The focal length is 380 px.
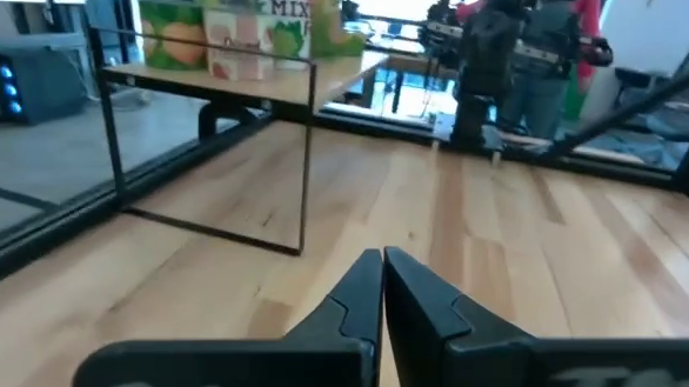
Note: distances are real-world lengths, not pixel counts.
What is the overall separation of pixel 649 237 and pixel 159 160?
0.628 meters

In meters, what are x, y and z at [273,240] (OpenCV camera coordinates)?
(-0.072, 0.047, 0.384)

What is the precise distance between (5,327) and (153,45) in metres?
0.255

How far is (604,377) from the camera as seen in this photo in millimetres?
35

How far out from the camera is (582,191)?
0.586 m

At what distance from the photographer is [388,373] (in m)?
0.263

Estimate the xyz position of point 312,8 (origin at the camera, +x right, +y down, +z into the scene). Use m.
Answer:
(-0.040, -0.231, 0.477)

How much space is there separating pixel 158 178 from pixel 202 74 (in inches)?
6.33

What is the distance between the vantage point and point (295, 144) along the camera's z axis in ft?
2.078

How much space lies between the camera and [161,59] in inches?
14.15

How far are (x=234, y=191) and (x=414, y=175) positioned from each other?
0.261 m

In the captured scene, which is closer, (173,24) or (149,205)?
(173,24)

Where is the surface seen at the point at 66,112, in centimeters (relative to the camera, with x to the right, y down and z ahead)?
(-221.0, -64.4, 301.0)

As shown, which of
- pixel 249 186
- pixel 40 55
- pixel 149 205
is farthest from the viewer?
pixel 40 55

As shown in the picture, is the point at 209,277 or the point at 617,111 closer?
the point at 209,277

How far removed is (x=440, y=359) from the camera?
0.060 metres

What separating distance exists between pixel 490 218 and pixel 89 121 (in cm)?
333.6

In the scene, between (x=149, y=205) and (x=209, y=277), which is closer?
(x=209, y=277)

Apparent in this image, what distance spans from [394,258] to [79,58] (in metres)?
3.841

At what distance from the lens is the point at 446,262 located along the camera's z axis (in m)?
0.380

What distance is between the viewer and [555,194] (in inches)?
22.11

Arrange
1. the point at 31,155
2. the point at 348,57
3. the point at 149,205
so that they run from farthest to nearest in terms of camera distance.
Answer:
the point at 31,155 > the point at 348,57 > the point at 149,205

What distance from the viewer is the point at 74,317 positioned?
0.273 meters
